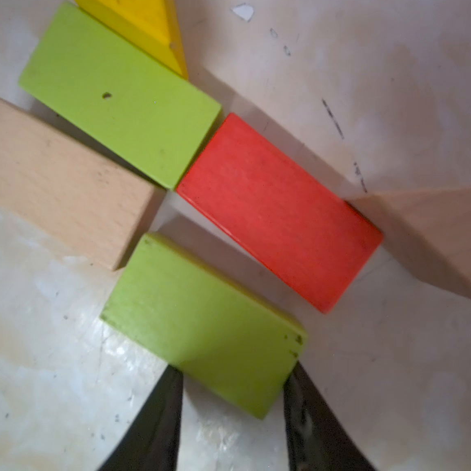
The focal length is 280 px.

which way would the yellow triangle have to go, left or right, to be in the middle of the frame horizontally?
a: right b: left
a
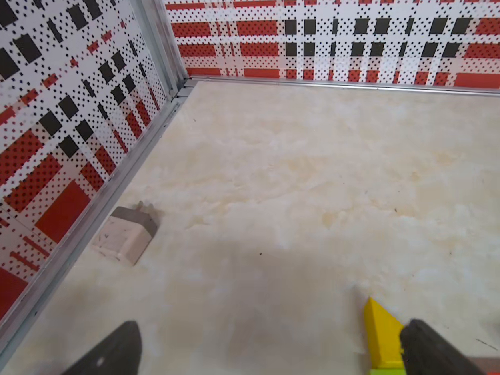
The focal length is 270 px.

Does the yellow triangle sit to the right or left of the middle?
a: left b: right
b
